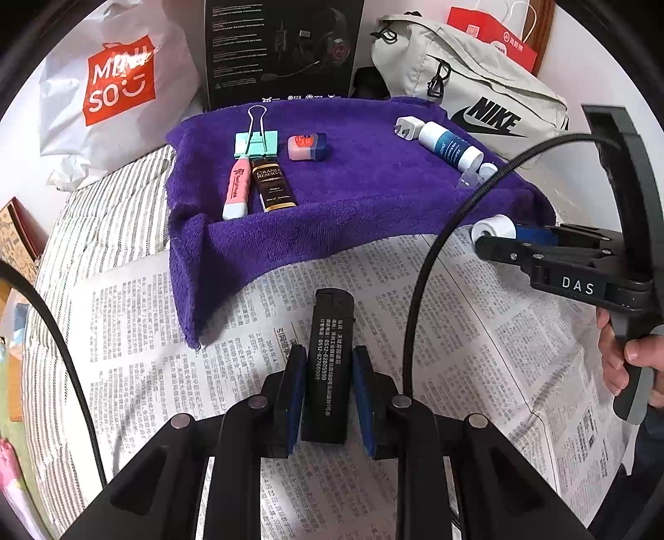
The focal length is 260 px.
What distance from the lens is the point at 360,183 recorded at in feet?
0.660

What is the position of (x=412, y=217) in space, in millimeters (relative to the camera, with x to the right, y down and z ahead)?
(55, -47, 157)

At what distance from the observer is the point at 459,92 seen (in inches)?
9.83

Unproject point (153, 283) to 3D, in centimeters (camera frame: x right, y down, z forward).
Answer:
(-11.2, -0.3, 13.6)

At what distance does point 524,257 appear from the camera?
0.126 metres

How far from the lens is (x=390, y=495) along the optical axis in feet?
0.292

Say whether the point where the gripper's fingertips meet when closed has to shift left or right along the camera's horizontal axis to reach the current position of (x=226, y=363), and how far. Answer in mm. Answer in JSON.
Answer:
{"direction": "left", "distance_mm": 52}

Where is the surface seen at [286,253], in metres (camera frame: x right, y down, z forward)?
(-0.024, -0.020, 0.146)

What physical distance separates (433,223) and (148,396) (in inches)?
8.37

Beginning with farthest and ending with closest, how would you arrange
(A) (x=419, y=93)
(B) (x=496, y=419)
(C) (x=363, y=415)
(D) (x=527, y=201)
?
(A) (x=419, y=93) > (D) (x=527, y=201) > (B) (x=496, y=419) > (C) (x=363, y=415)

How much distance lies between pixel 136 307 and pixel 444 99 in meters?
0.433

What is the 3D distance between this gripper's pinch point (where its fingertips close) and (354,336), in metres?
0.017

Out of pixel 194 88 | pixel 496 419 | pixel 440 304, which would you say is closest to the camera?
pixel 496 419

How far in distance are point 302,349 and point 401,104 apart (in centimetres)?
34.3

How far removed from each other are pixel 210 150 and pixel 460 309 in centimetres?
25.2

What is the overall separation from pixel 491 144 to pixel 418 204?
0.324 meters

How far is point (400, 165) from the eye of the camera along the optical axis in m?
0.227

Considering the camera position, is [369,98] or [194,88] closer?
[194,88]

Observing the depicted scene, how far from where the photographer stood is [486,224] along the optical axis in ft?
0.547

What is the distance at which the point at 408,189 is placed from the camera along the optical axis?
206mm

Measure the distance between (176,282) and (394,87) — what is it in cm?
42.7

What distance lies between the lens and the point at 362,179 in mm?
206

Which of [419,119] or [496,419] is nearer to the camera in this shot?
[496,419]

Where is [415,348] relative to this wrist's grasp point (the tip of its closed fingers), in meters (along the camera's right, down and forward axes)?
(0.049, -0.001, 0.004)

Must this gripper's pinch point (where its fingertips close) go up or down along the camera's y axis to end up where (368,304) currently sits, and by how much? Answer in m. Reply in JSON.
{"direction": "up", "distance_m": 0.025}

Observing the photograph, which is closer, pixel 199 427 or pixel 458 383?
pixel 199 427

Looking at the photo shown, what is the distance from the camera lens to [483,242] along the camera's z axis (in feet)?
0.536
